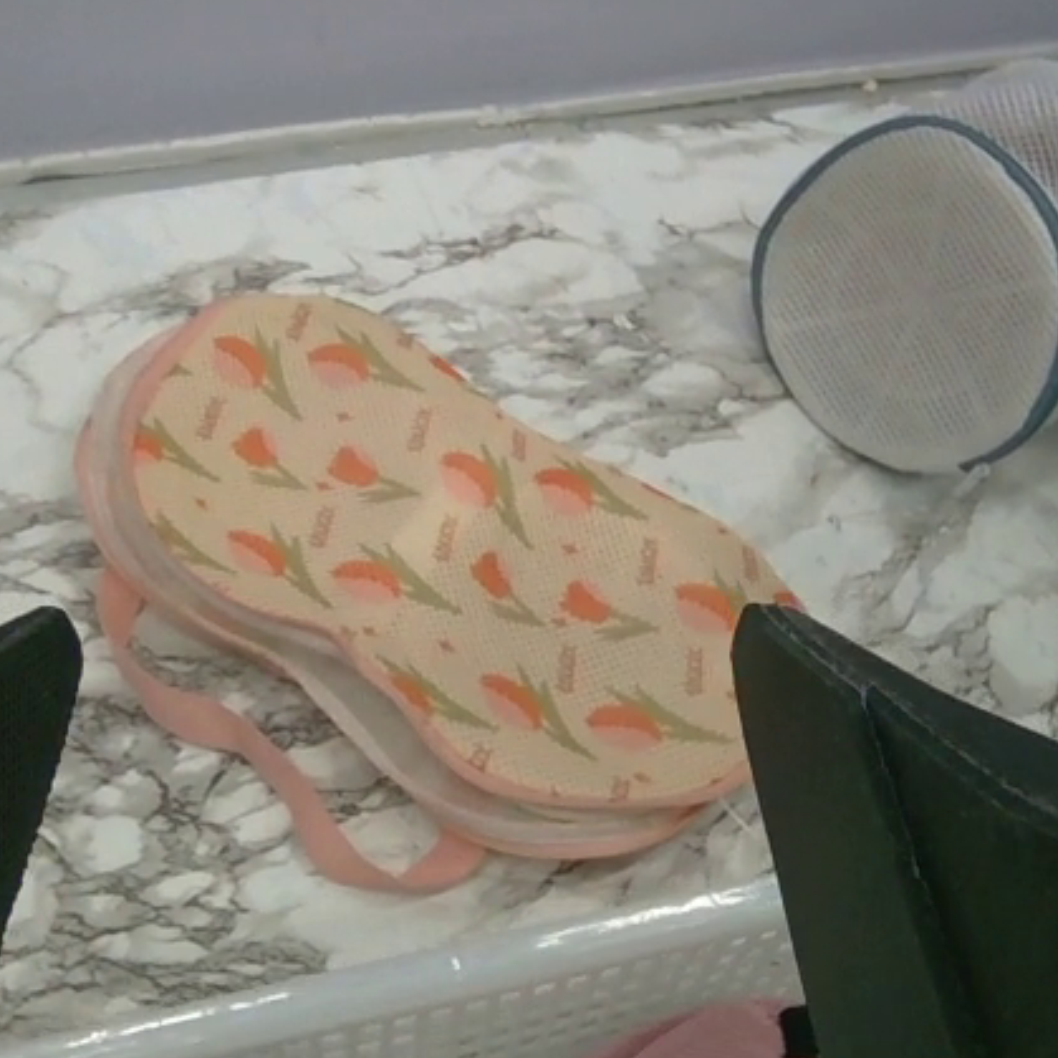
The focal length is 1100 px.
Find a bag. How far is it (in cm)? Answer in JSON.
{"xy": [354, 529], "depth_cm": 46.7}
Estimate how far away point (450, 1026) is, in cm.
32.0
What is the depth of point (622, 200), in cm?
63.6
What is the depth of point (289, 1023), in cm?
29.6
